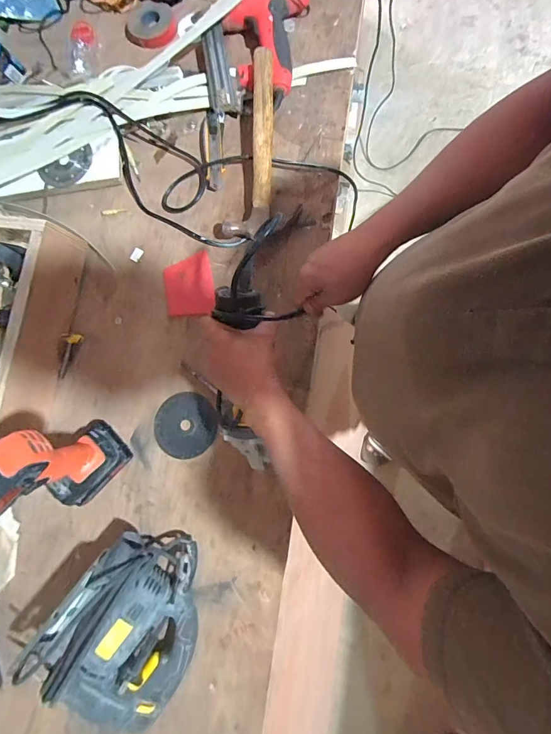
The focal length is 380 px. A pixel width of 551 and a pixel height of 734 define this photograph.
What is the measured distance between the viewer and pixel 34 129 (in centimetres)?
68.4

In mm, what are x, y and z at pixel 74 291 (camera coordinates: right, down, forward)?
(-312, -126, 629)

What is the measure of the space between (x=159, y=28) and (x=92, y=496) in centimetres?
84.8

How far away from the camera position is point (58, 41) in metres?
0.744

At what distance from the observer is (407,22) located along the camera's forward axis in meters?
1.396

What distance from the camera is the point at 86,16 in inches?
28.56

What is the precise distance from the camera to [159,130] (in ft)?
2.237

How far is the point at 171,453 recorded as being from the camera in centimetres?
63.9

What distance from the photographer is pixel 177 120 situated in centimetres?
67.3

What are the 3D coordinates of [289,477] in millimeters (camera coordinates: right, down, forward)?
(19, 107, 401)

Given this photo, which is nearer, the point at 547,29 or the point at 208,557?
the point at 208,557

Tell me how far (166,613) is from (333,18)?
1.013m

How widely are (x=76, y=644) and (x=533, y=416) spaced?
622 mm

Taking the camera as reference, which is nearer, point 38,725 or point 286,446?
point 286,446

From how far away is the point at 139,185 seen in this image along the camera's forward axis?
68.3 cm

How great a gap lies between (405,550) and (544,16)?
2.272 m

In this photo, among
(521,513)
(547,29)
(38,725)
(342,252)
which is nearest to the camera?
(521,513)

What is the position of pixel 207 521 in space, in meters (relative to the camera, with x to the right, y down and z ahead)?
(-0.095, 0.223, 0.620)

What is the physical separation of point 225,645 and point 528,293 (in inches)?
24.45

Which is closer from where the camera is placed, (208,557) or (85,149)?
(208,557)

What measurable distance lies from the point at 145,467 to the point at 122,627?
19.6 centimetres

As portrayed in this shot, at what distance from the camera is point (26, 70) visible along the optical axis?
28.98 inches

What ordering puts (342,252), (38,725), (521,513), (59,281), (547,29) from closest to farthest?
1. (521,513)
2. (342,252)
3. (59,281)
4. (38,725)
5. (547,29)
